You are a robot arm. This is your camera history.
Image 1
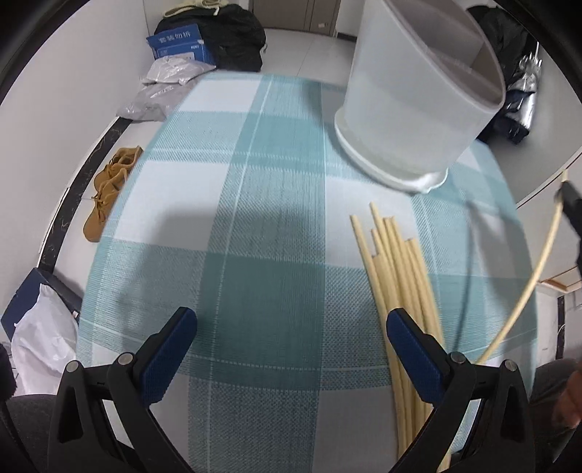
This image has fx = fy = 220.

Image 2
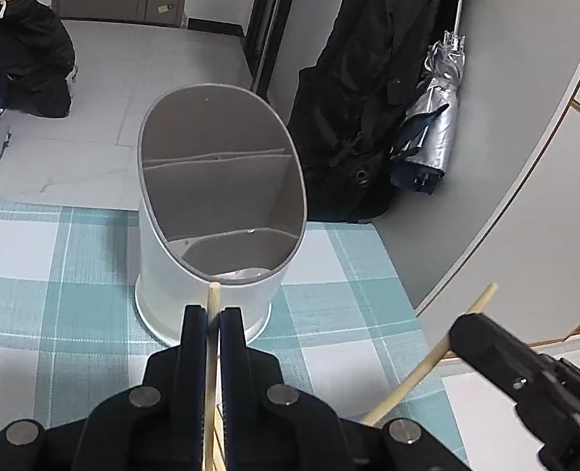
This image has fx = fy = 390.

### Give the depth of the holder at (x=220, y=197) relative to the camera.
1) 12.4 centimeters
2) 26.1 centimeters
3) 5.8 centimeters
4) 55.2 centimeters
2) 26.1 centimeters

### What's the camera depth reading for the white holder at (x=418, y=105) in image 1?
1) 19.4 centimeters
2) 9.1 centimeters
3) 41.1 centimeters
2) 9.1 centimeters

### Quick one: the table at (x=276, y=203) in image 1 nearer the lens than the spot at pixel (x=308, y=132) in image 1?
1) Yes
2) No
1) Yes

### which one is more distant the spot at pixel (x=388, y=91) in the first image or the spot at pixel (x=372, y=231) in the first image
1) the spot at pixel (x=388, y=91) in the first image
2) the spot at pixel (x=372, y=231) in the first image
2) the spot at pixel (x=372, y=231) in the first image

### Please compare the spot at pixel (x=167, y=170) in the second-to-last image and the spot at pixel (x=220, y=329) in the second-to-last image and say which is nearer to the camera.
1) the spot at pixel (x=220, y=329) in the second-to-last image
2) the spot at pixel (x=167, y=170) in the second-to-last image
1) the spot at pixel (x=220, y=329) in the second-to-last image

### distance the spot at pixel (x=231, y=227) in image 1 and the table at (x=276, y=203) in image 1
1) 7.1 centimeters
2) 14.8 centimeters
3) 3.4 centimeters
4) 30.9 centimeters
3) 3.4 centimeters

